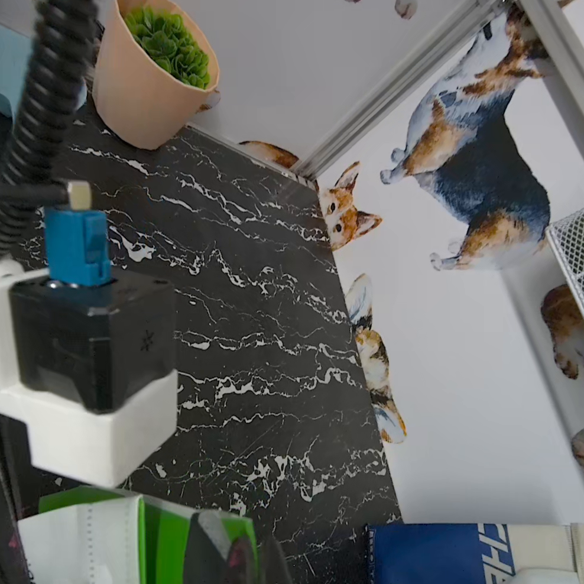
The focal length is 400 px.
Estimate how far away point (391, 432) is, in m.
0.685
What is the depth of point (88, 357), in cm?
8.6
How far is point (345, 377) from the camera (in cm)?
65.3
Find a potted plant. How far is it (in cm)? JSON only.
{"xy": [155, 67], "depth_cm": 42.8}
